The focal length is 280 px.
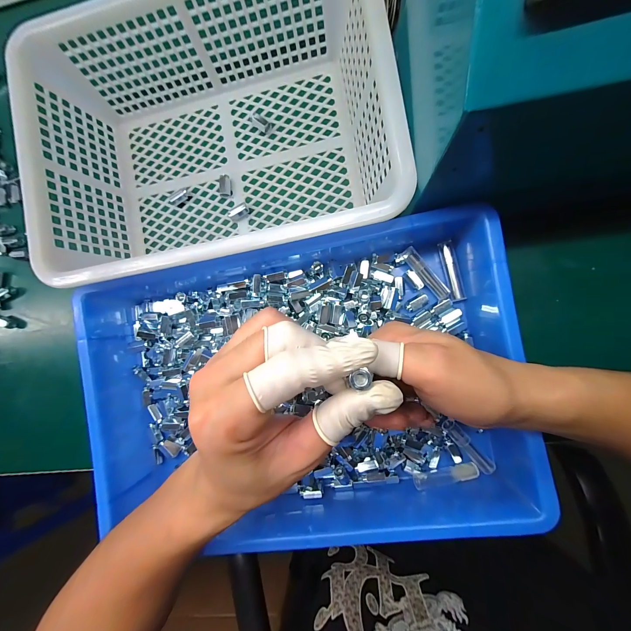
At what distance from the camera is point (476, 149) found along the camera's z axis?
20.7 cm

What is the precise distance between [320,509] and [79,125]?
44.5cm

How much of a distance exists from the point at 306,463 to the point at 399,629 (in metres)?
0.23

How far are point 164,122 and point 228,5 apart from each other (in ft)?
0.43

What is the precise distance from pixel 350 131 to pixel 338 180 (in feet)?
0.16

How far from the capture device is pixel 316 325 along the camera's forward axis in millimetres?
254

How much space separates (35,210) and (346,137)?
11.43 inches

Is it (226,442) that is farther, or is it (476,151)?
(476,151)

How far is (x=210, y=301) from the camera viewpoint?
0.27 meters

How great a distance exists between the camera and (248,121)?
0.30m

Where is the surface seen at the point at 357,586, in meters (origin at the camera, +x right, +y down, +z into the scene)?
(0.038, 0.247, 0.251)

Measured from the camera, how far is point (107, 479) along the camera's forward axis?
24.6cm

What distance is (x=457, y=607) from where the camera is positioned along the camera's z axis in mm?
224

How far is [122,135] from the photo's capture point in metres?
0.32

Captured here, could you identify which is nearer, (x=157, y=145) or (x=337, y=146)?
(x=337, y=146)

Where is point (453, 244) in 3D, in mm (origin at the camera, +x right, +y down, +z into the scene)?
(130, -67, 259)

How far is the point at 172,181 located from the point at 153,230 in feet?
0.20

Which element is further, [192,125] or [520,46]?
[192,125]

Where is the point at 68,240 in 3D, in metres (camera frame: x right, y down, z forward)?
(-0.226, -0.069, 0.252)

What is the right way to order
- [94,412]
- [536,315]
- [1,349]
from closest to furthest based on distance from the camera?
[94,412]
[536,315]
[1,349]

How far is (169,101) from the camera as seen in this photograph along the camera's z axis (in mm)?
304

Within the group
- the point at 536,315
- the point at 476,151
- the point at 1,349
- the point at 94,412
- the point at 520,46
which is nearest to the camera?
the point at 520,46

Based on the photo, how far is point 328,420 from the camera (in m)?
0.13
